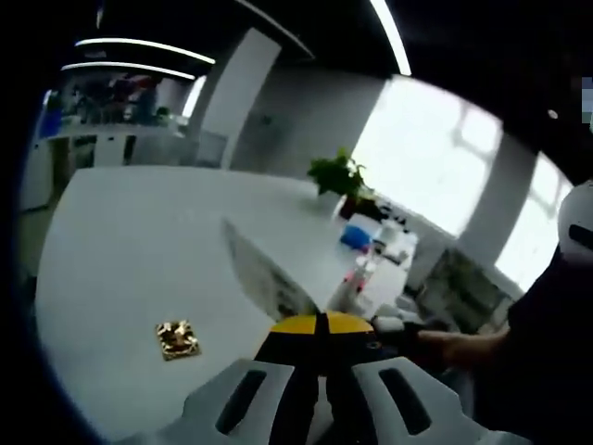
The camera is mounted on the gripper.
Is pixel [246, 190] less than 120 cm out from the lens? (Y/N)
Y
In terms of distance to the camera, which is greater: pixel [277, 148] or pixel [385, 243]?
Pixel [277, 148]
Say which is nearer to the lens: pixel [193, 143] or pixel [306, 109].
Pixel [193, 143]
Depth of pixel [273, 201] from the viewer?
About 94.1 cm
I'm wondering how far pixel [306, 109] is from pixel [385, 243].
About 245.1 cm
From where this photo was taken, how far away is pixel [395, 95]?
About 200.0 cm
